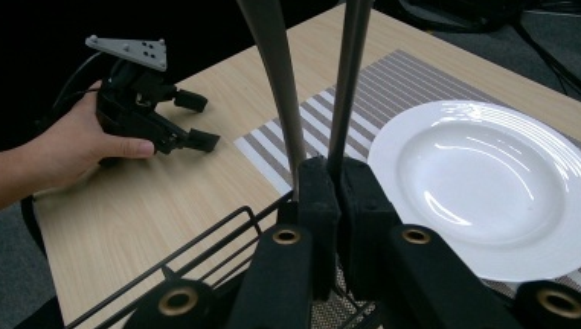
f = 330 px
Can you tell me which is farther away, the spot at pixel column 121, row 104 or the spoon seen at column 273, row 63?
the spot at pixel column 121, row 104

The spot at pixel column 89, row 305 and the spoon seen at column 273, row 63: distance?
0.298m

Camera distance of the spot at pixel column 247, row 236?
0.338m

